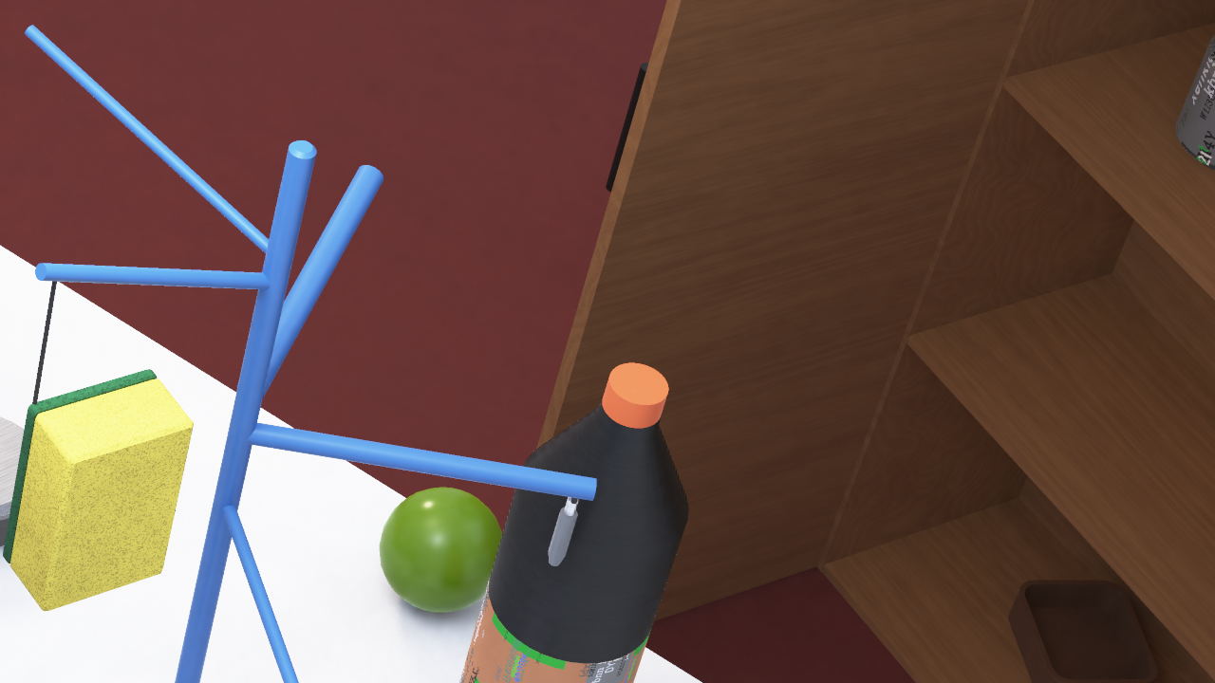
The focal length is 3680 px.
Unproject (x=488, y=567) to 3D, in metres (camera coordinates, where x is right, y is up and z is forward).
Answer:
(-0.067, -0.127, 2.065)

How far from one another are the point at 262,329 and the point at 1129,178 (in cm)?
127.9

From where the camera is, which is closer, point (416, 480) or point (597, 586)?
point (597, 586)

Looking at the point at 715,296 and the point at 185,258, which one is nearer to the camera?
the point at 715,296

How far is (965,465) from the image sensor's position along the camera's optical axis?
10.831ft

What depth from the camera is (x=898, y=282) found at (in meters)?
3.04

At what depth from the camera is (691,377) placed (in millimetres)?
2958

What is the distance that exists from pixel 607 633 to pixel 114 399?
32.5 centimetres

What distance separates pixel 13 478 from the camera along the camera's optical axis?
6.739 feet

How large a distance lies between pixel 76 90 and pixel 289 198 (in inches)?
76.16

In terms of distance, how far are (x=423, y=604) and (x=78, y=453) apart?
46.6cm

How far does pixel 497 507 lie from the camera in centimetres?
325.1

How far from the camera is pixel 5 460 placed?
2.06m

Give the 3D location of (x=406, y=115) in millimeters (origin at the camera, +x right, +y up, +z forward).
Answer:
(-198, 223, 3630)

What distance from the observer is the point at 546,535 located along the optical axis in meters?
1.83

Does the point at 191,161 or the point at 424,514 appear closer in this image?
the point at 424,514

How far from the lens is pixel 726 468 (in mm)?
3082
